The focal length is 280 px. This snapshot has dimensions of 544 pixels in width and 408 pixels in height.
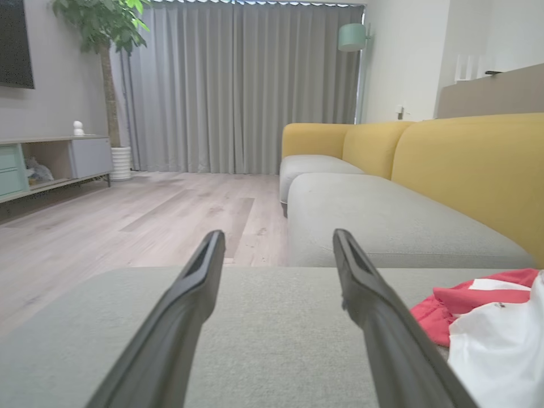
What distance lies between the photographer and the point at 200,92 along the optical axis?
3595 millimetres

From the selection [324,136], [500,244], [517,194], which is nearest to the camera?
[500,244]

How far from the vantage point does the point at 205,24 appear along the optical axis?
3.42 meters

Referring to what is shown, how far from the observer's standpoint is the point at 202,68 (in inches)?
139.19

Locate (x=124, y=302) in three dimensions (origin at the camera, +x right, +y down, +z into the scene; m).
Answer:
(-0.195, 0.131, 0.363)

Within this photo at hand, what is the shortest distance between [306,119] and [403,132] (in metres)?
2.18

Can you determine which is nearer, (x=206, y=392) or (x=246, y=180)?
(x=206, y=392)

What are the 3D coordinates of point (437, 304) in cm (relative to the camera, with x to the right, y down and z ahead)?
(18.9, 11.5, 30.4)

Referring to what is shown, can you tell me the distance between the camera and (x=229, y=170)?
12.491 ft

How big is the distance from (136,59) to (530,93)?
3.91m

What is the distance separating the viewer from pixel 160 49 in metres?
3.49

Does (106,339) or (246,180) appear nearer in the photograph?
(106,339)

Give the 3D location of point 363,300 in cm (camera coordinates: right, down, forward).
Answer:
(2.8, 2.9, 8.2)

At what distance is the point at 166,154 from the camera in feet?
12.35

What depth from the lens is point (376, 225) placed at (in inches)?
28.12

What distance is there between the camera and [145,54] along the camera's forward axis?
3.50 metres

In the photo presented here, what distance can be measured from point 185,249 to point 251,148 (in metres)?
2.52

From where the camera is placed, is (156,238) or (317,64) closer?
(156,238)

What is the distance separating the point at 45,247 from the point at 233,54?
9.953 feet

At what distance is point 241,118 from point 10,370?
11.938ft

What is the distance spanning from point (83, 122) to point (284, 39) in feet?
8.10

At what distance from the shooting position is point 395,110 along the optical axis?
2347 mm

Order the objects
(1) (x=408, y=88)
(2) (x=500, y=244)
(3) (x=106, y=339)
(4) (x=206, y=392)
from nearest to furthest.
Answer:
1. (4) (x=206, y=392)
2. (3) (x=106, y=339)
3. (2) (x=500, y=244)
4. (1) (x=408, y=88)
